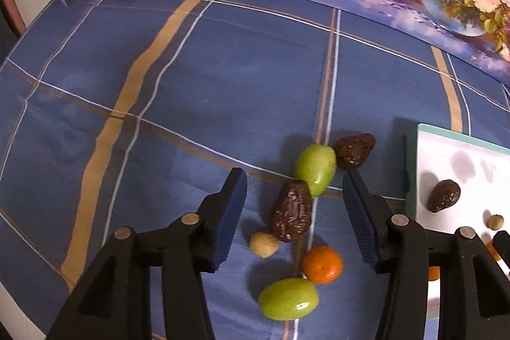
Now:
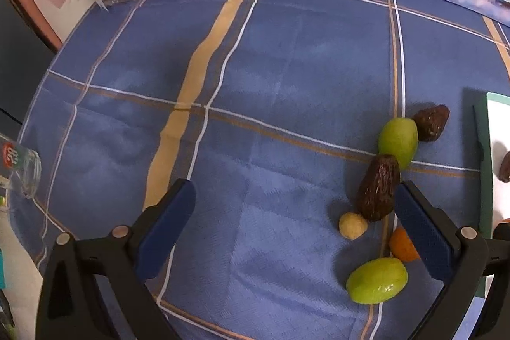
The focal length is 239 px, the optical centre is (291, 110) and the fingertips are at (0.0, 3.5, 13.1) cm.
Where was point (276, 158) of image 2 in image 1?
[195, 173]
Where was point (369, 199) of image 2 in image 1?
[279, 221]
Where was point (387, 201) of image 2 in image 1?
[297, 224]
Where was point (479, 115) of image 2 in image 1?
[409, 145]
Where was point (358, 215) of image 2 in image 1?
[270, 235]
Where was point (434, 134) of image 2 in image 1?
[354, 162]
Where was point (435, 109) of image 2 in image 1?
[358, 137]
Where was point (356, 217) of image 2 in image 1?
[267, 237]
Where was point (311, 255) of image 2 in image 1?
[225, 268]
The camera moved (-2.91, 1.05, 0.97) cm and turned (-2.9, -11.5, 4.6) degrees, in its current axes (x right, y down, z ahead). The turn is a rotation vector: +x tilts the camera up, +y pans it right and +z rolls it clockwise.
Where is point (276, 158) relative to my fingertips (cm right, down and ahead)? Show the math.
In image 1: (195, 173)
Lens distortion: too large to triangulate
Estimated depth ≈ 21.8 cm
Right of the camera = (x − centre x) × depth ÷ focal length = (276 − 291) × 21.8 ÷ 239 = -1.4 cm
Down from the camera = (y − centre y) × depth ÷ focal length = (158 − 110) × 21.8 ÷ 239 = 4.4 cm
From the fingertips = (right, down, depth) − fingertips = (-1.4, 4.4, 21.8) − (0.0, 3.5, 13.1) = (-1.4, 0.9, 8.7) cm
Between the fingers? no
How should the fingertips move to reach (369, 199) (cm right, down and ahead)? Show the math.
In image 1: (279, 221)
Lens distortion: too large to triangulate
Estimated depth ≈ 17.6 cm
Right of the camera ≈ 6.2 cm
Down from the camera ≈ 7.2 cm
From the fingertips = (right, down, depth) − fingertips = (6.2, 7.2, 17.6) − (0.0, 3.5, 13.1) = (6.2, 3.7, 4.5) cm
Between the fingers? no
